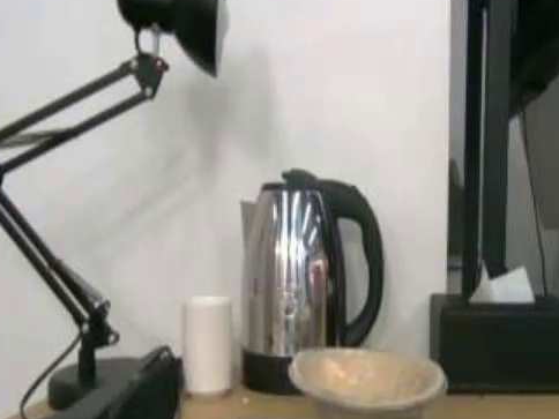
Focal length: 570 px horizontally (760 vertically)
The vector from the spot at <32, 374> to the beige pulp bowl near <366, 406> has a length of 74.6 centimeters.
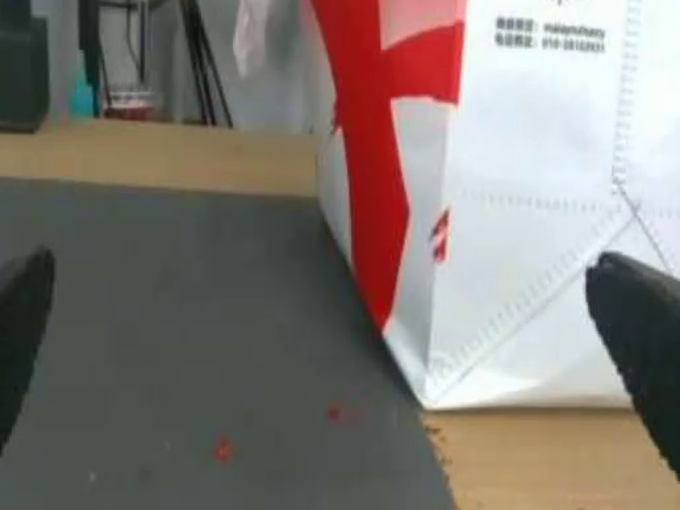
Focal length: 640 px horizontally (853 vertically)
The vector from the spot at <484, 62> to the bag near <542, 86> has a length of 3.1 centimeters.
